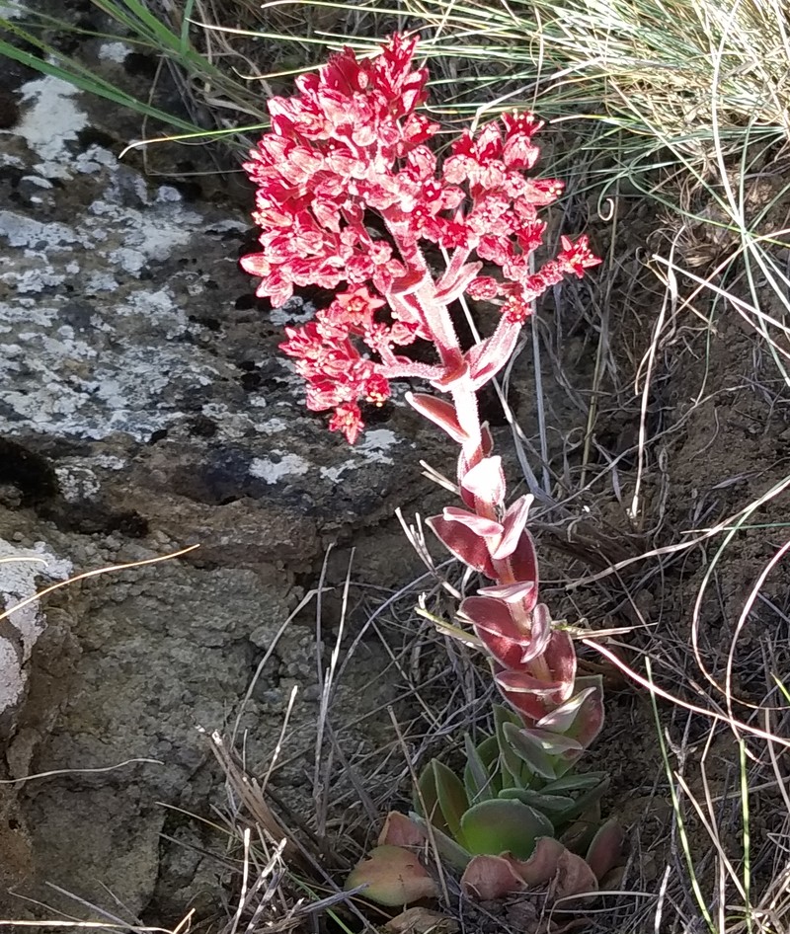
> Calculate the distance from the red flower cluster at [414, 204] to the green succulent leaf at [504, 828].
approximately 209 mm
> Quick one: the green succulent leaf at [504, 828] or the red flower cluster, which is farther out from the camera?
the green succulent leaf
> In this picture, how far from the camera is the succulent plant?
approximately 467 mm
> What's the depth of the red-tinged leaf at [586, 716] in this frame?
approximately 472 mm
> need distance the red-tinged leaf at [586, 716] to the succulent plant at [499, 823]
approximately 46 mm
